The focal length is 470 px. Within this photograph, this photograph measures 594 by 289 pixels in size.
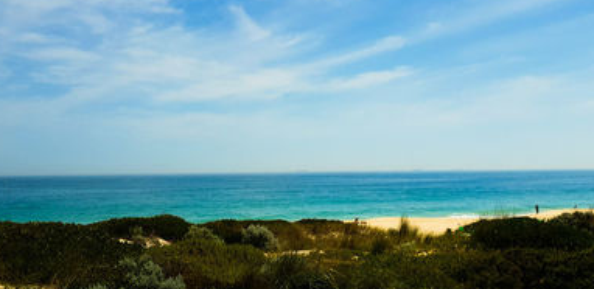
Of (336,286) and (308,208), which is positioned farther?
(308,208)

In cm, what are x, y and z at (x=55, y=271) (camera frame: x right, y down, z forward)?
(-621, 327, 1185)

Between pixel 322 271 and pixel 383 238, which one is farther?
pixel 383 238

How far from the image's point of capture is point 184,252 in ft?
38.7

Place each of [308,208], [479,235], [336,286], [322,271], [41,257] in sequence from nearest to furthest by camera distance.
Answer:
[336,286], [322,271], [41,257], [479,235], [308,208]

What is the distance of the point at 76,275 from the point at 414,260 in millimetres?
8432

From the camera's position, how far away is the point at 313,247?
1839cm

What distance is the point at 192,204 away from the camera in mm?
68791

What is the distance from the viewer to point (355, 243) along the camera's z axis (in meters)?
18.3

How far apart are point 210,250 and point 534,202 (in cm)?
6796

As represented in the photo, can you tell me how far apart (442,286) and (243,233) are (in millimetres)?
9853

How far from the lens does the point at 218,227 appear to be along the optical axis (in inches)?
788

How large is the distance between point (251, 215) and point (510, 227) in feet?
128

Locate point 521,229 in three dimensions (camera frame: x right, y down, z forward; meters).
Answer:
(6.91, 2.63, 14.67)

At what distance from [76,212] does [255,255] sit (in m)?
52.1

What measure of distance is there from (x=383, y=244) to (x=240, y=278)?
875 centimetres

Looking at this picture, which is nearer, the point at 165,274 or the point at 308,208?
the point at 165,274

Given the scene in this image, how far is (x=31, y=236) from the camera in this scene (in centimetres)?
1465

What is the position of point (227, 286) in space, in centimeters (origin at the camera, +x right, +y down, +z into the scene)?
(-128, 263, 861)

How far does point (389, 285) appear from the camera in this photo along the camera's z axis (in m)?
8.87

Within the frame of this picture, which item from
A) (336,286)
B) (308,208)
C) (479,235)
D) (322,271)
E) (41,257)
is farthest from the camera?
(308,208)

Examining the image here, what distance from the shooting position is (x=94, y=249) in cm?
1334

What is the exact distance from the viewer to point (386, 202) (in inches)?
2763
